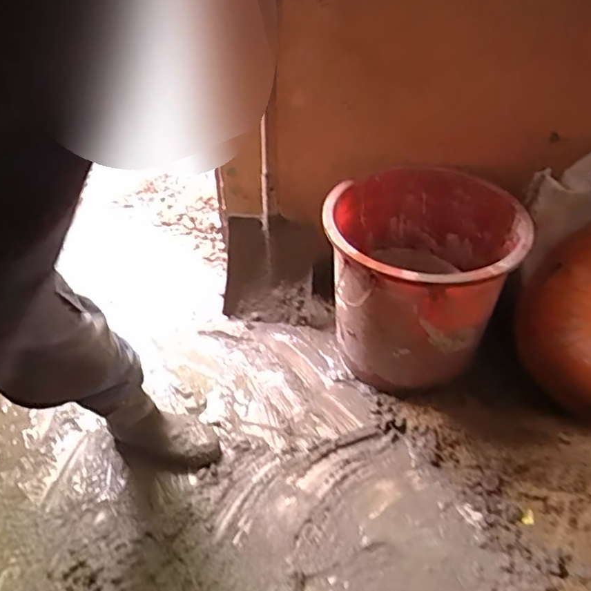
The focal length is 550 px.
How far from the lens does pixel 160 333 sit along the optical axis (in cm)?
141.5

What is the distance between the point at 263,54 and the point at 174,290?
69.5 cm

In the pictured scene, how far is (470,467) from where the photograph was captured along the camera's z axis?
109.1 centimetres

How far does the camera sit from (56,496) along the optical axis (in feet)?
3.570

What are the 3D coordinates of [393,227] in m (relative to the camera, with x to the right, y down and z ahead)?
(0.241, -0.166, 1.340)

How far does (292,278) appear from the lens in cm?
139.6

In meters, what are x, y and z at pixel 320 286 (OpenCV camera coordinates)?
(0.064, -0.024, 1.436)

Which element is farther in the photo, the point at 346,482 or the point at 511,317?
the point at 511,317

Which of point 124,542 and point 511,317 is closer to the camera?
point 124,542

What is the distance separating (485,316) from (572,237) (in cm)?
25.2

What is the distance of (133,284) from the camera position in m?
1.588

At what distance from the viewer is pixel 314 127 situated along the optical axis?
1.240 metres

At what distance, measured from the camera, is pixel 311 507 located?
106.4 cm

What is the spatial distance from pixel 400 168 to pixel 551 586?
86.4 centimetres

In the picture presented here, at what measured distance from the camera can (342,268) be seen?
3.661 ft

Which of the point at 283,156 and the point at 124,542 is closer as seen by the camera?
the point at 124,542

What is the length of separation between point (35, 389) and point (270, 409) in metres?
0.574

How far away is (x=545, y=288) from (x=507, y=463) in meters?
0.382

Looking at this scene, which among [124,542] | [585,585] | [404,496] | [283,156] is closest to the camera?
[585,585]

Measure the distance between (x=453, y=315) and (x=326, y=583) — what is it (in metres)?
0.544

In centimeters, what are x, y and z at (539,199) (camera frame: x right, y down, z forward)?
(49.5, -19.5, 111.0)

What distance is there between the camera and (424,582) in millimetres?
952

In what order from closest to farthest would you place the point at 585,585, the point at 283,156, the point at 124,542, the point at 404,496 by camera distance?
the point at 585,585 < the point at 124,542 < the point at 404,496 < the point at 283,156
